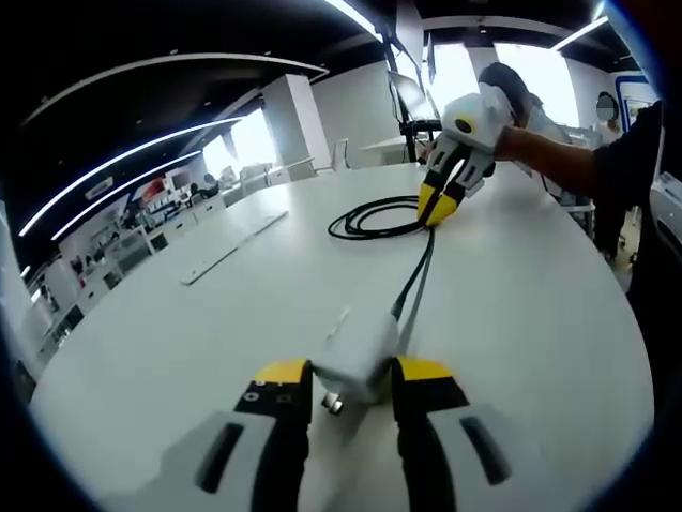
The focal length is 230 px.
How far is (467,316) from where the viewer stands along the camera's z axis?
0.145 metres

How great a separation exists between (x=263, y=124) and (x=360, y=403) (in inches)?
247.90

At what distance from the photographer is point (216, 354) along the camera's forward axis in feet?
0.580

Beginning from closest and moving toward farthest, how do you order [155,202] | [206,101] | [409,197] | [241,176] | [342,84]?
[409,197]
[241,176]
[206,101]
[342,84]
[155,202]

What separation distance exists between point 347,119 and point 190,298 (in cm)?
524.2

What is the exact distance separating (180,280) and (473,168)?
1.744ft

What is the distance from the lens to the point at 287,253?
330mm

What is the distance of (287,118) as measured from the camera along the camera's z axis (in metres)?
3.733

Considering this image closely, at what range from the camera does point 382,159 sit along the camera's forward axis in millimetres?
2282

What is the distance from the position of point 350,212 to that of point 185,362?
336 mm

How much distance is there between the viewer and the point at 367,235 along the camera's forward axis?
0.976 ft

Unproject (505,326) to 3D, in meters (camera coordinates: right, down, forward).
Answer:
(0.117, 0.050, 0.124)

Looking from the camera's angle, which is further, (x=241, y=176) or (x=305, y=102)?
(x=305, y=102)

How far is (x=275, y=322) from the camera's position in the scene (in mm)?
199

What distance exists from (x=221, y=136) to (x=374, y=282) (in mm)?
7397

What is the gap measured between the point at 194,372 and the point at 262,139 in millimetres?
6207

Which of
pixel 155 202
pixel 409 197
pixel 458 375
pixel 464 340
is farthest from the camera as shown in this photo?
pixel 155 202

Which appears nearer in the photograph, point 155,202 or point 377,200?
point 377,200

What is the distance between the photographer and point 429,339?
14.1 cm

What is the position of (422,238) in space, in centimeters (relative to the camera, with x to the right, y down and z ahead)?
(9.9, -2.2, 26.2)

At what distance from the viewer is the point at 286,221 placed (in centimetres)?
47.8

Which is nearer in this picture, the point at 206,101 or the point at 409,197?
the point at 409,197

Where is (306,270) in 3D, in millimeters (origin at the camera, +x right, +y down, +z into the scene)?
(-41, 17, 270)
